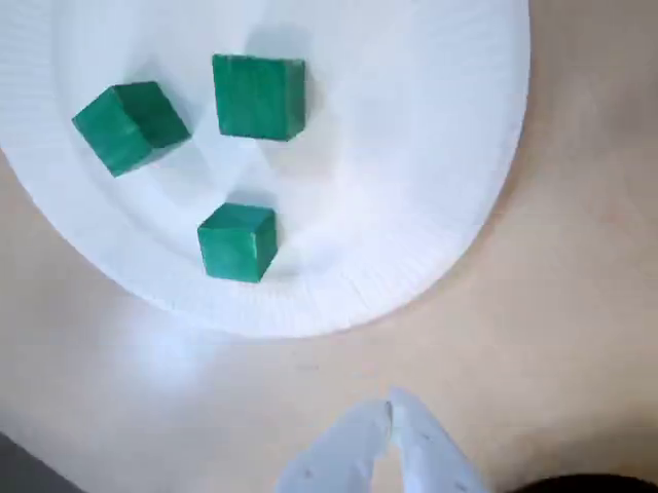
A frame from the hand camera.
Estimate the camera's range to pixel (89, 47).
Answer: 12.1 centimeters
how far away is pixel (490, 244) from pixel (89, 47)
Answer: 15.6 centimeters
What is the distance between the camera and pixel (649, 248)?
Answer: 12.3 centimeters
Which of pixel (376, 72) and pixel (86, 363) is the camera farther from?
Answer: pixel (86, 363)
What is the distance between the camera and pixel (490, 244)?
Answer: 13.1 centimeters
